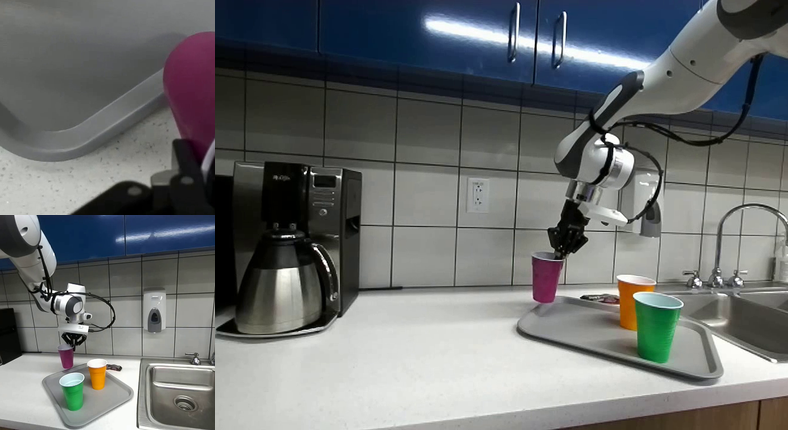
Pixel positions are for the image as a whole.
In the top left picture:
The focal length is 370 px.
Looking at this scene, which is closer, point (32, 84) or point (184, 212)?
point (184, 212)

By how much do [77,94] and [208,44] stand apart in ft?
0.389

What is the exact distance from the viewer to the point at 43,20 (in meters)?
0.265

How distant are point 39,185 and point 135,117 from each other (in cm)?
11.4

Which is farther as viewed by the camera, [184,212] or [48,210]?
[48,210]

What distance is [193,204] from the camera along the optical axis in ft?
0.344

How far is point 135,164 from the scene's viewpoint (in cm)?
34.8

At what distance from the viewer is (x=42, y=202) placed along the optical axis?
1.158ft

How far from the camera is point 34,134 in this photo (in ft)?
1.008

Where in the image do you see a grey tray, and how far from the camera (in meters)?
[39,21], 0.265 meters

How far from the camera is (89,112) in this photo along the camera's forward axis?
0.308m

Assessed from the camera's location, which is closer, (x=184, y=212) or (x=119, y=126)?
(x=184, y=212)

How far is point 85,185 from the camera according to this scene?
351 millimetres

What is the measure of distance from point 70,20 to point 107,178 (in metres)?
0.156

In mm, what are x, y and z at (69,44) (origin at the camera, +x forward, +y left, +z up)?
(276, 28, 46)

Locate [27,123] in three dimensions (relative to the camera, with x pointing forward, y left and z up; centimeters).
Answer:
(30.5, 6.4, -1.3)

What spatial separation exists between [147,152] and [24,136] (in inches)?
4.43

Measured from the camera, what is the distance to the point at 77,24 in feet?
0.885
